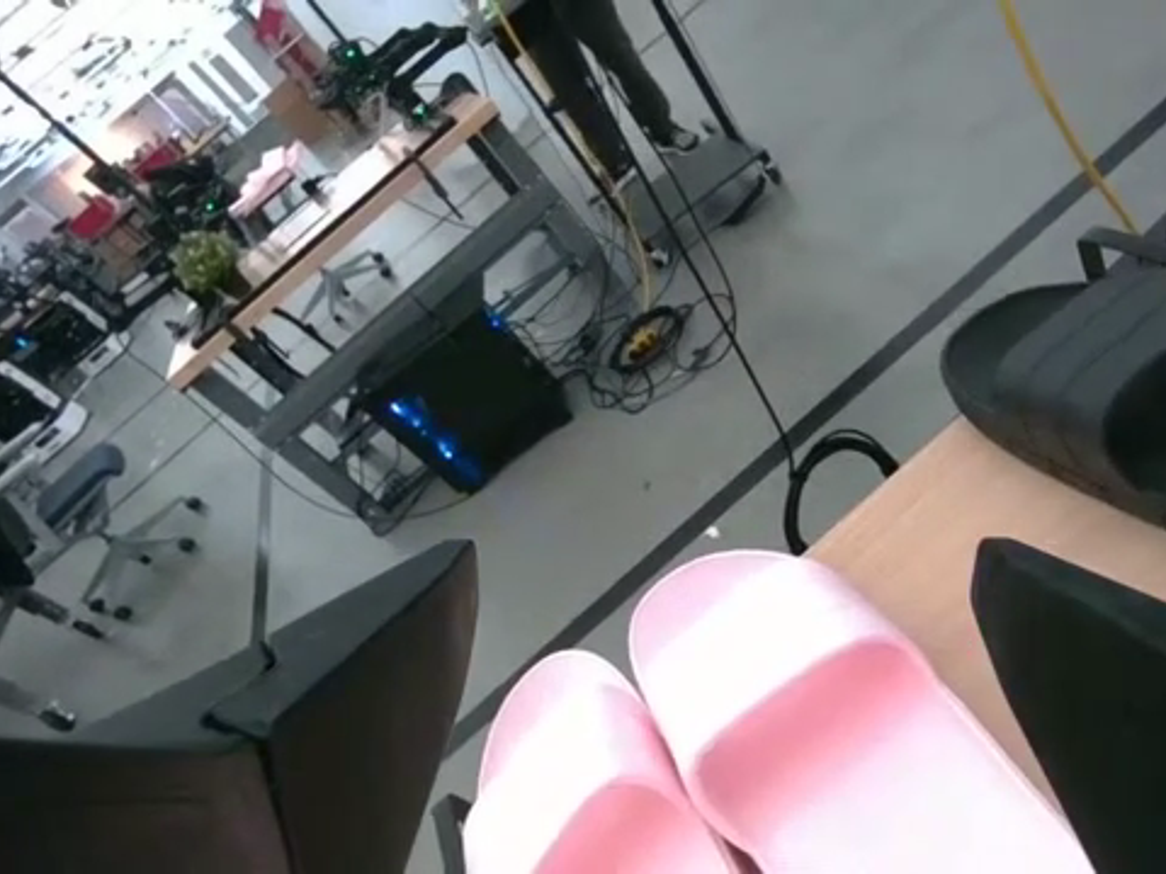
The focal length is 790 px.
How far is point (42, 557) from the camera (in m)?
3.177
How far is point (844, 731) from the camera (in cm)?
27.4
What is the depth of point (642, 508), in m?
2.062
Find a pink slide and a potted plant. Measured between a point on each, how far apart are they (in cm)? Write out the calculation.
Pink slide: at (846, 773), depth ≈ 26.9 cm
Potted plant: at (205, 253), depth ≈ 224.1 cm
Offset in the image plane ≈ 152.6 cm
Depth offset = 224.1 - 26.9 = 197.2 cm
Straight-line distance = √(offset in the image plane² + depth offset²) = √(152.6² + 197.2²) = 249.3 cm
